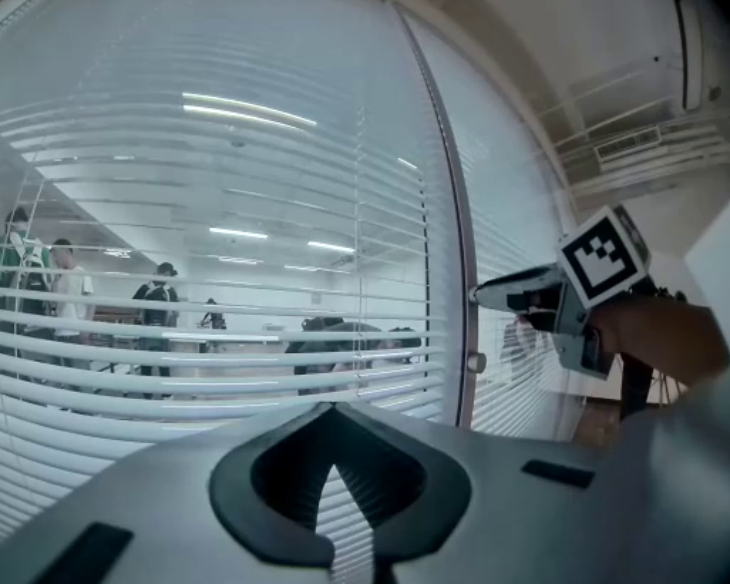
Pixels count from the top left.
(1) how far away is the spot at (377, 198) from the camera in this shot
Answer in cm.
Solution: I'd estimate 25.2 cm.
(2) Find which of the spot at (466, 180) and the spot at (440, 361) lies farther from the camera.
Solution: The spot at (466, 180) is the more distant one.
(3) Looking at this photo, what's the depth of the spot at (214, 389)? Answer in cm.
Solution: About 13.7 cm from the camera.
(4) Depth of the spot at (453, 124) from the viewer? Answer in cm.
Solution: Estimated at 39.4 cm.
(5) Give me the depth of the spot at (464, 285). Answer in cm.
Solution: Looks like 32.0 cm.
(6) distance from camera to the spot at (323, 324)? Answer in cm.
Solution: Depth: 20.5 cm.
